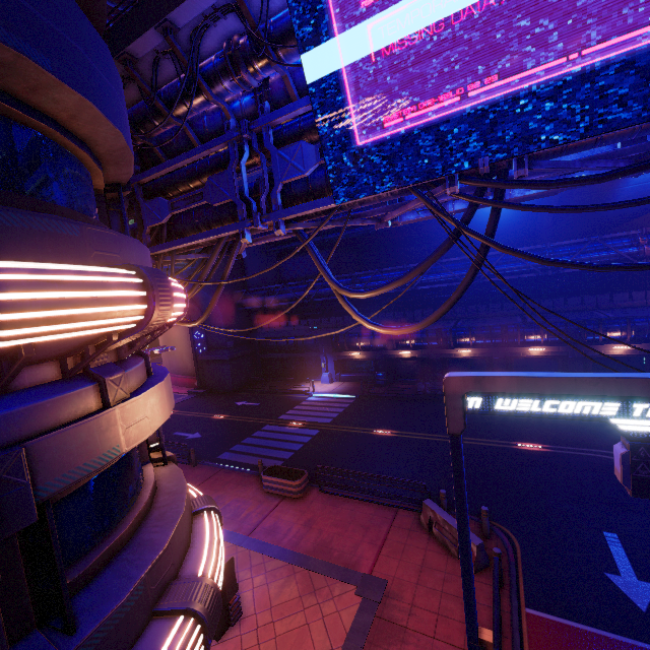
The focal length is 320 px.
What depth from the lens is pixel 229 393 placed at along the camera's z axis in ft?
113

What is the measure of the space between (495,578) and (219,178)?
12.4 meters

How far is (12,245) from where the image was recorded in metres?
3.28

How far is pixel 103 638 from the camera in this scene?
3779 mm

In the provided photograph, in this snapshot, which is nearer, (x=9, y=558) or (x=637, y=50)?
(x=9, y=558)

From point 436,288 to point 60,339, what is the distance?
2971 cm

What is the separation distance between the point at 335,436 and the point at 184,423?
13780 millimetres

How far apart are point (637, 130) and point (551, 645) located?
36.9 ft

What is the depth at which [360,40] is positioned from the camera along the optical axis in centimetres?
554

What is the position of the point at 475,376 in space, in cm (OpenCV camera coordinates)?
(241, 82, 518)

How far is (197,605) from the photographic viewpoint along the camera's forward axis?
4527mm

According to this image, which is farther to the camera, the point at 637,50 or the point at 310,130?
the point at 310,130

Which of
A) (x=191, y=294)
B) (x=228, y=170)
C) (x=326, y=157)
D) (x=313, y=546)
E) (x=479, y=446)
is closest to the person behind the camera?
(x=326, y=157)

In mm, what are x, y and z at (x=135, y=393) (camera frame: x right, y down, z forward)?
(-2812, 1018, 4824)

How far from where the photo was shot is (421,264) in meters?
7.05

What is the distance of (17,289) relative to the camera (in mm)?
2705

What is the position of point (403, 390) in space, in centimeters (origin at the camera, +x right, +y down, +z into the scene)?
(651, 541, 2686)

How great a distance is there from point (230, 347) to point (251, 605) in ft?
90.6

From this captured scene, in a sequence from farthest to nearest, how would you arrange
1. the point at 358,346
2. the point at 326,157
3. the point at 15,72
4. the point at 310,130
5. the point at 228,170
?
the point at 358,346 → the point at 228,170 → the point at 310,130 → the point at 326,157 → the point at 15,72

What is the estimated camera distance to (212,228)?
9508 millimetres

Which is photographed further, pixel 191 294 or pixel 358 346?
pixel 358 346

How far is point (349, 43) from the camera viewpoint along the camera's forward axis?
5621mm

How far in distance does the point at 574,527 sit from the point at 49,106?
17287mm
